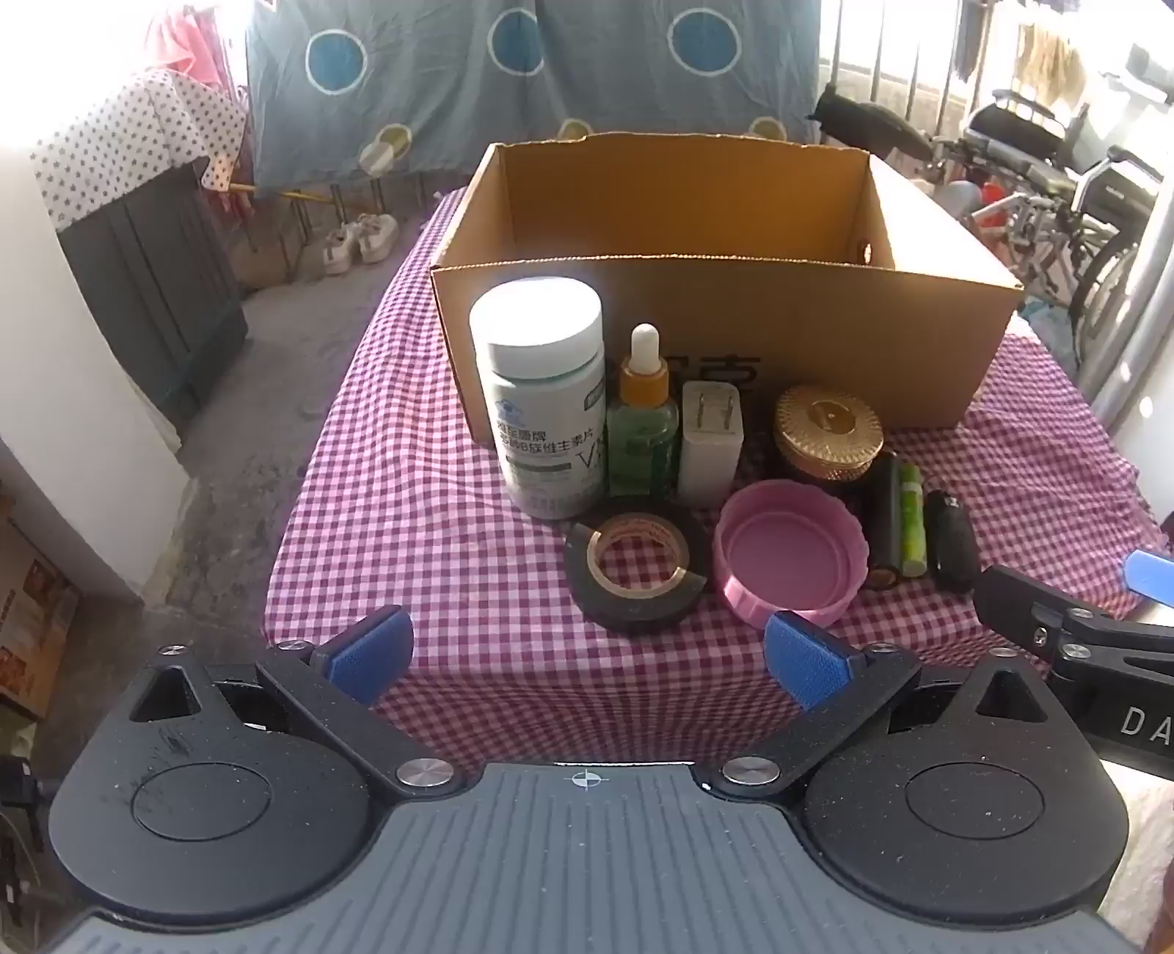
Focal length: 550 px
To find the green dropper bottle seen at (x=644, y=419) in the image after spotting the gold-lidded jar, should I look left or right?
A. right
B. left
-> B. left
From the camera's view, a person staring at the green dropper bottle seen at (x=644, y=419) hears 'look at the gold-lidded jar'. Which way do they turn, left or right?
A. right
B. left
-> A. right
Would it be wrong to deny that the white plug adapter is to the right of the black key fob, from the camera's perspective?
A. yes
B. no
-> B. no
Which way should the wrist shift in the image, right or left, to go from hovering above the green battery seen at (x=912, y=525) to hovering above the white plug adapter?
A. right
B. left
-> B. left
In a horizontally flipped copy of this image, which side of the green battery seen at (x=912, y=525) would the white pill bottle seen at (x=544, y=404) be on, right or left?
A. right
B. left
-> A. right
